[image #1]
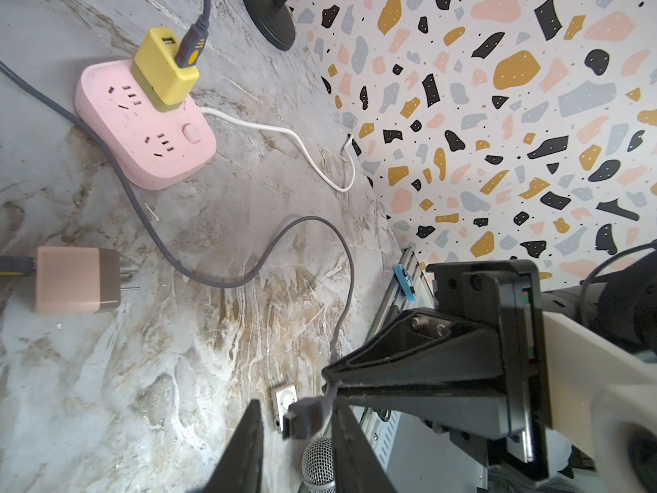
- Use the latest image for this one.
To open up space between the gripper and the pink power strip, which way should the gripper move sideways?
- right
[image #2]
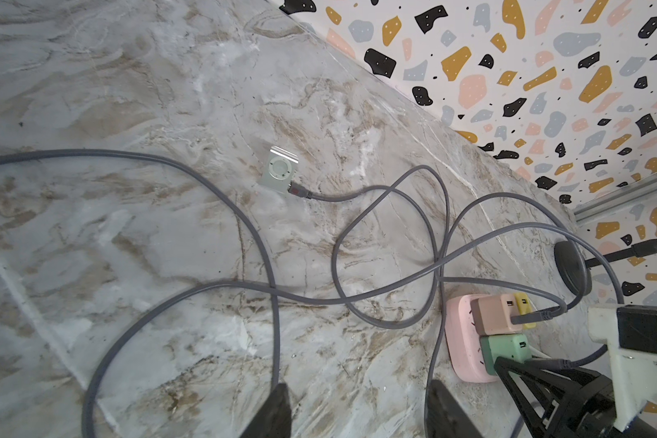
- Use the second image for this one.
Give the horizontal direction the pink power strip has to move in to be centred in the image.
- left
